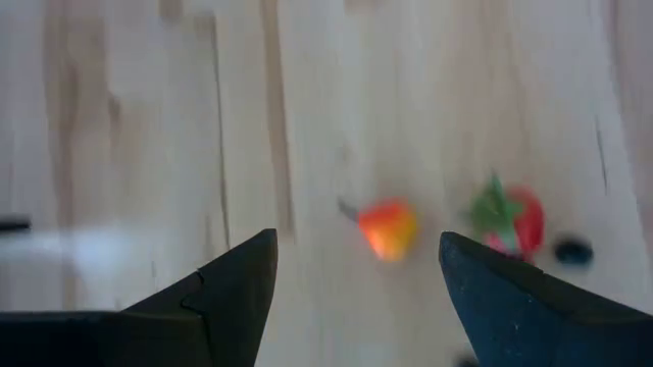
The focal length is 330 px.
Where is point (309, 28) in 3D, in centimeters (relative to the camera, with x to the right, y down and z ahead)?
(-1.2, -10.1, 20.9)

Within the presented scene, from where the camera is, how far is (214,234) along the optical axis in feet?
0.687

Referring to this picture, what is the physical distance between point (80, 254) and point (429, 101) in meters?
0.255

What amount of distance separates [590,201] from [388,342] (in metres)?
0.129

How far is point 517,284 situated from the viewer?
69mm

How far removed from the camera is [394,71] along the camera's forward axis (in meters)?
0.195

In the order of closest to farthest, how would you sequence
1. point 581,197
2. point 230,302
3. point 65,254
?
point 230,302, point 581,197, point 65,254

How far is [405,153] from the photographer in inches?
7.45

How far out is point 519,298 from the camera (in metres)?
0.068

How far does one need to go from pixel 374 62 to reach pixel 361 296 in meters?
0.137

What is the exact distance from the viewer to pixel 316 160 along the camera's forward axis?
7.87 inches

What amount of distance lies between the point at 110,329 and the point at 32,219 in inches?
11.09

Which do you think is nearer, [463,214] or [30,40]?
[463,214]

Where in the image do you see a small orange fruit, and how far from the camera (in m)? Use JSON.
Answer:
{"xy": [388, 226], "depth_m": 0.164}

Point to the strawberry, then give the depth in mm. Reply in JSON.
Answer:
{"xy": [507, 220], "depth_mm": 149}

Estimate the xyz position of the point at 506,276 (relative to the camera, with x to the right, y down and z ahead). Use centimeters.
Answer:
(4.0, 2.0, 7.3)

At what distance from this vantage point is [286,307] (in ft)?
0.642

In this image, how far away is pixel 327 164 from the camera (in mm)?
198

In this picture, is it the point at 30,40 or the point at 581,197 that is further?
the point at 30,40
